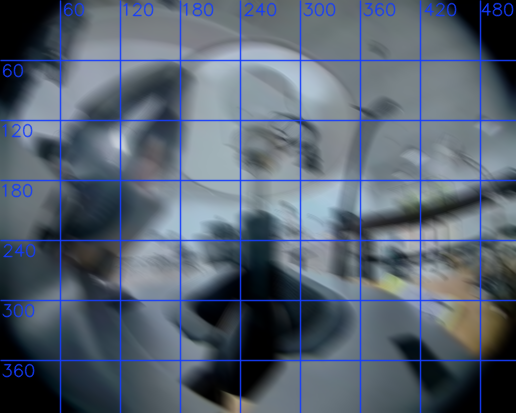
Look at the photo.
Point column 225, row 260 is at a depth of 4.2 feet.
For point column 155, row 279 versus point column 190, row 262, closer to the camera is point column 155, row 279.
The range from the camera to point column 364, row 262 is 1.7 feet.
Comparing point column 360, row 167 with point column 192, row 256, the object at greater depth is point column 192, row 256.
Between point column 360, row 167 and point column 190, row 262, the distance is 19.0 feet.
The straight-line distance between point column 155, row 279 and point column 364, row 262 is 12.4 feet.
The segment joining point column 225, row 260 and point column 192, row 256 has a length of 9.0 feet.
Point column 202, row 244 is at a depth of 4.3 feet.
